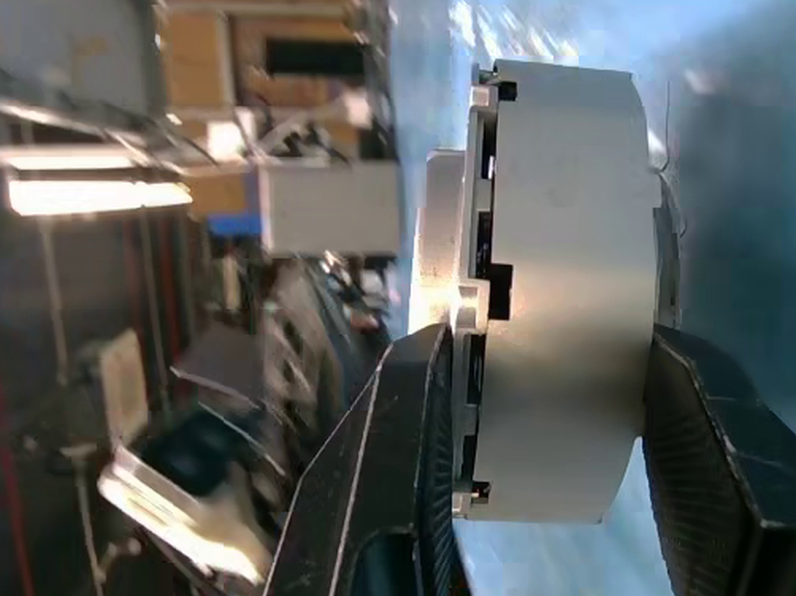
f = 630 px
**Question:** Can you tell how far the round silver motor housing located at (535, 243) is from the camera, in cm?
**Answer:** That's 9 centimeters.

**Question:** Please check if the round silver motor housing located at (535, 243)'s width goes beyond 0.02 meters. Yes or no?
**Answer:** Yes

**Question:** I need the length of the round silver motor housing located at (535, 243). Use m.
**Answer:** Looks like 0.08 meters.

